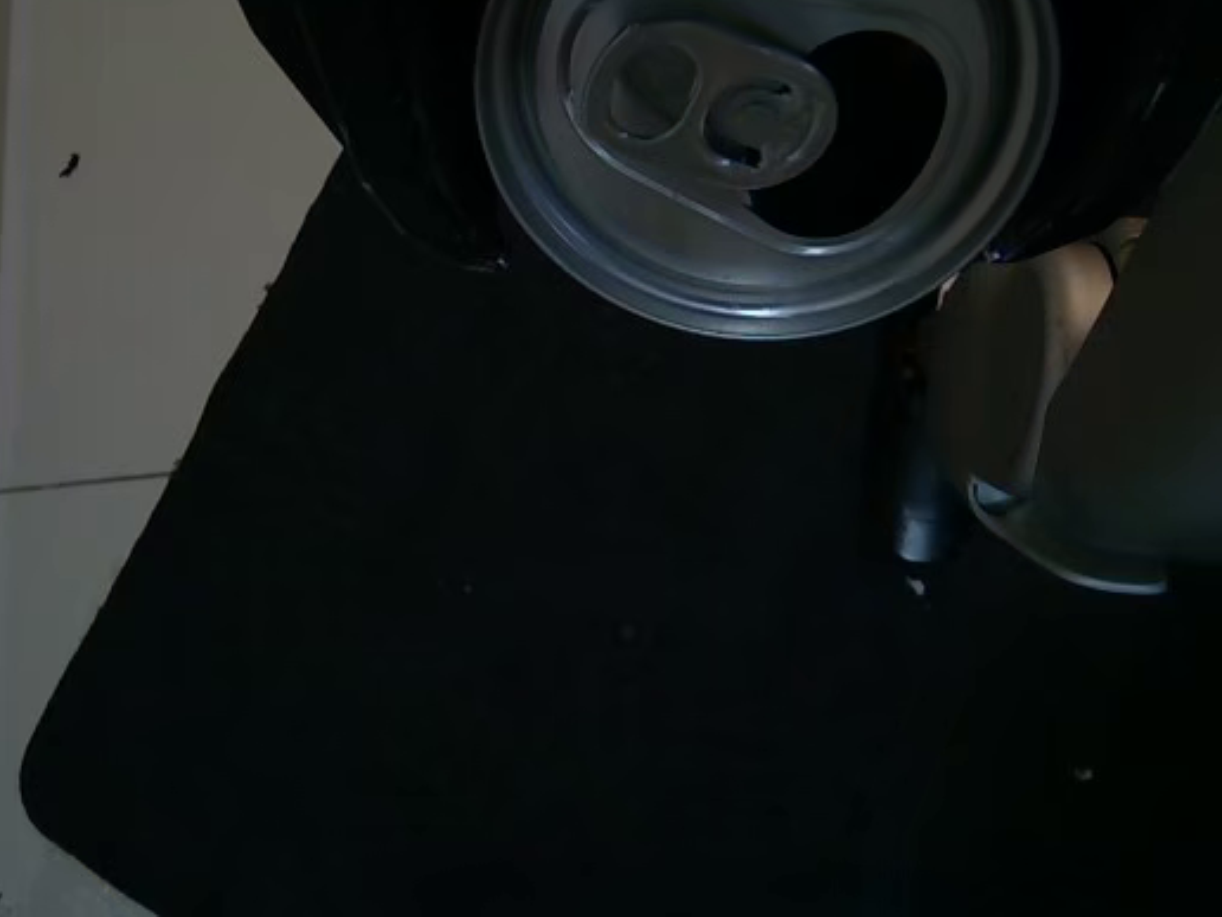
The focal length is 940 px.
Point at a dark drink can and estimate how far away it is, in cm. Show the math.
Pixel: (768, 53)
Edges: (480, 45), (1055, 84)
Size in the image = √((1055 − 480)² + (84 − 45)²) = 576 px
Real size ≈ 4.8 cm
Distance = focal length × real size / size in the image = 940 × 4.8 / 576 = 7.8 cm
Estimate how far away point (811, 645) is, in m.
0.584
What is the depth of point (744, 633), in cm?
58.9
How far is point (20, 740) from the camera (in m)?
0.648
